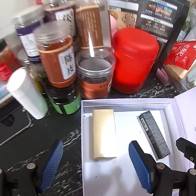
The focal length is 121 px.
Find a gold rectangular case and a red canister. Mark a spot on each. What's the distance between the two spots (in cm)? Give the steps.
Gold rectangular case: at (104, 134), depth ~ 22.7 cm
Red canister: at (134, 59), depth ~ 21.2 cm
Difference across the image ~ 15.6 cm
Depth difference = 22.7 - 21.2 = 1.5 cm
Straight-line distance = sqrt(difference across the image**2 + depth difference**2) = sqrt(15.6**2 + 1.5**2) = 15.7 cm
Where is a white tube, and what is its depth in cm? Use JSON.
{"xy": [28, 93], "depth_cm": 20.2}
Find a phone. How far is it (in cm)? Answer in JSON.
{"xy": [10, 124], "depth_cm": 27.1}
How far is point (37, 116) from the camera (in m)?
0.27
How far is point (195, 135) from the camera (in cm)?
18.3
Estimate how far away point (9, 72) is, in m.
0.23
